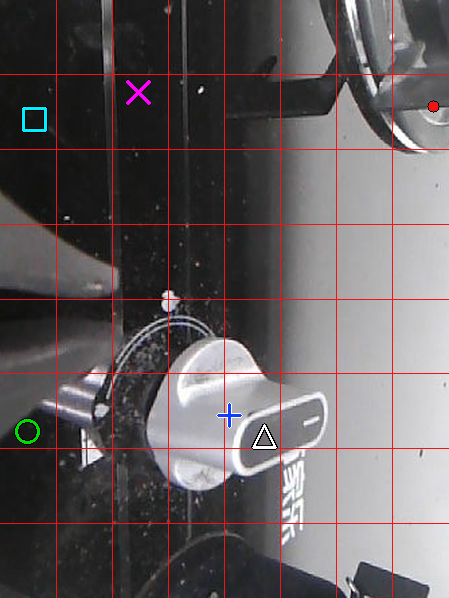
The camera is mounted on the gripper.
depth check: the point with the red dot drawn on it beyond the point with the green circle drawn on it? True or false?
True
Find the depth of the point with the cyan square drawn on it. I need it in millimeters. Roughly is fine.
152 mm
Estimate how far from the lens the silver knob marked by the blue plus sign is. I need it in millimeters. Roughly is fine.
164 mm
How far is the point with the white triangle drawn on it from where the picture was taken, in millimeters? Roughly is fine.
167 mm
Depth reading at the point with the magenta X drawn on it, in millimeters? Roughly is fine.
176 mm
